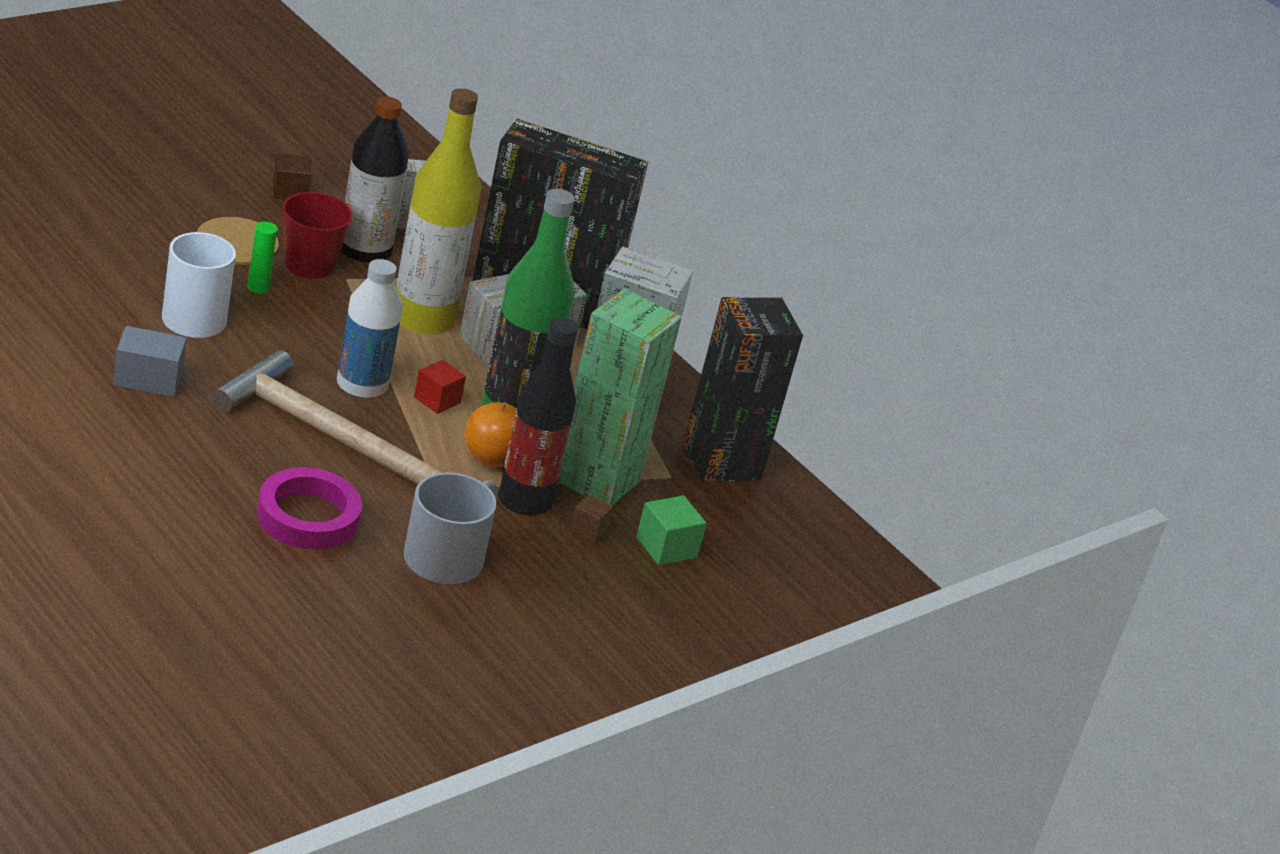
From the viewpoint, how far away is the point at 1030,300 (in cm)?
492.2

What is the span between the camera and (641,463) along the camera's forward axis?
9.519 ft

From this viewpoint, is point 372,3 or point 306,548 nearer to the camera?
point 306,548

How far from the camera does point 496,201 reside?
3.092 meters

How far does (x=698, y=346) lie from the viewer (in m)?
4.567

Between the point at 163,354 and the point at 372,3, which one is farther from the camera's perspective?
the point at 372,3

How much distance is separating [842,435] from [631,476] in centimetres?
158.5

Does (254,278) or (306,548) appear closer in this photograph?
(306,548)

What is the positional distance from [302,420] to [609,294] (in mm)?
371

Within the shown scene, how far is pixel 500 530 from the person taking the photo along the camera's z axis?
280.6cm

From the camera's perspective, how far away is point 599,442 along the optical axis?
9.314 ft

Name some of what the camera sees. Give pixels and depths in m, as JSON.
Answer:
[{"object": "block", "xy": [291, 175], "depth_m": 3.228}, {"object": "box", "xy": [742, 388], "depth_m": 2.881}]

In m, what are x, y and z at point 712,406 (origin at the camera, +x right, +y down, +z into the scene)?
(0.081, -0.023, 2.916)

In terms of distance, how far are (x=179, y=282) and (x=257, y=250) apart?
132mm

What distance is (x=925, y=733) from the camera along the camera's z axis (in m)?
2.552

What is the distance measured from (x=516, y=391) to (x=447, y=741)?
509 mm

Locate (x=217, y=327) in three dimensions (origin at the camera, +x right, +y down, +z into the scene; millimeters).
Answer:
(-481, -113, 2985)

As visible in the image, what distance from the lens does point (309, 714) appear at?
8.262 ft
